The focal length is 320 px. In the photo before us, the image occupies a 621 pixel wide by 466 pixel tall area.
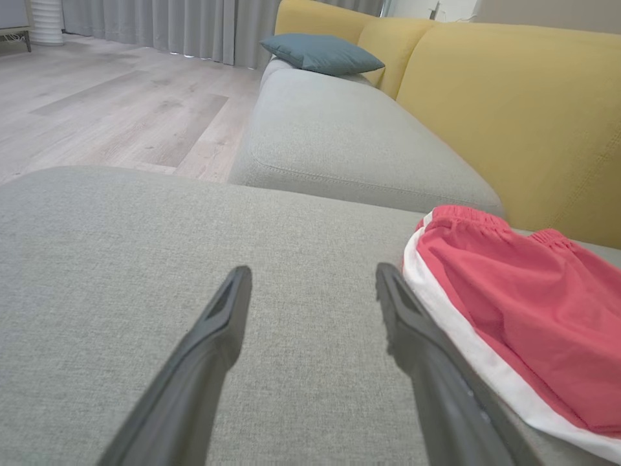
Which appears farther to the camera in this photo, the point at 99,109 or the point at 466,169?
the point at 99,109

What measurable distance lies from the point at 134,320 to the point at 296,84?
1.031 m

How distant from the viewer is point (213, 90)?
2.275m

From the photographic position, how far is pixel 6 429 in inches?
5.48

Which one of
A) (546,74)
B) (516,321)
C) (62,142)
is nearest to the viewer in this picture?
(516,321)

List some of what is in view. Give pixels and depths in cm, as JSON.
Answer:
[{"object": "yellow backrest", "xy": [576, 117], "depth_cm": 56.6}]

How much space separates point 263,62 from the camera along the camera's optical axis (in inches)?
130.96

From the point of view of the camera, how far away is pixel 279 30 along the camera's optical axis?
251.6 centimetres

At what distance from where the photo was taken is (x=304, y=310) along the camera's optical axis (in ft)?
0.750

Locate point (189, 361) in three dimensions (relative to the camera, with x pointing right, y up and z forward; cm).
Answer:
(-2.7, -2.8, 6.8)

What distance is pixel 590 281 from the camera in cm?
26.8

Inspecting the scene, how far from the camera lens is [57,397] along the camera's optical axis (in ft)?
0.509

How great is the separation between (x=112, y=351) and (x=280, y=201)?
24.2cm

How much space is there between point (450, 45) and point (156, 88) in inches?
68.99

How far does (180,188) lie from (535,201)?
2.161 feet

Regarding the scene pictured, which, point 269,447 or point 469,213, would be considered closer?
point 269,447

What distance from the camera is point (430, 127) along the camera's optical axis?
1115 millimetres

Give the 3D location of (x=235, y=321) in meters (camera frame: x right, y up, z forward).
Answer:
(-0.020, -0.023, 0.083)
